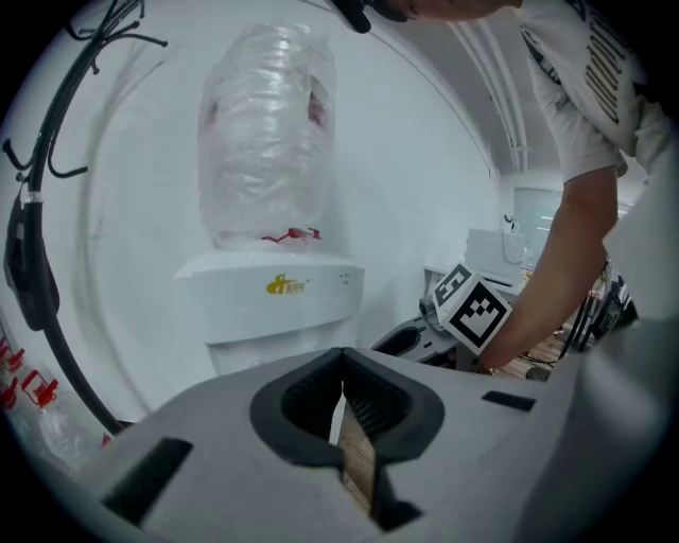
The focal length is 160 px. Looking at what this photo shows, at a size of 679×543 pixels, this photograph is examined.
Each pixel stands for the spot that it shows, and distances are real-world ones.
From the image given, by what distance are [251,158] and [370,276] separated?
2.005 ft

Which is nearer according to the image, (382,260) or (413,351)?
(413,351)

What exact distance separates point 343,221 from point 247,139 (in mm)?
432

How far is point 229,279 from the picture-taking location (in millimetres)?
177

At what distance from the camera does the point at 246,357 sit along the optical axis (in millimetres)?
223

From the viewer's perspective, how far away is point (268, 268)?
201mm

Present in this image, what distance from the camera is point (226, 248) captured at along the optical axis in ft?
0.809

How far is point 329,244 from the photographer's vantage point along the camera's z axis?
578mm

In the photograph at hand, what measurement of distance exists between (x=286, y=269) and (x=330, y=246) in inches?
14.95

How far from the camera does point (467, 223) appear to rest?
1.126 metres

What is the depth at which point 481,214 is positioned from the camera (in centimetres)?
115.4

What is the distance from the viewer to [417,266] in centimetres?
87.3

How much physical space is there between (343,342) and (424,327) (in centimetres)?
18.9

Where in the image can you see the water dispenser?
[271,298]

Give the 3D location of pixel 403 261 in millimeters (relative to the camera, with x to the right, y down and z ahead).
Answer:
(333, -50, 804)

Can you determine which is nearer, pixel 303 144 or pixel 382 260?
pixel 303 144

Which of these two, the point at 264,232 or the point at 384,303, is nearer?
the point at 264,232

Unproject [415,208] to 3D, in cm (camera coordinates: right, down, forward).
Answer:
(40.4, -33.7, 78.3)
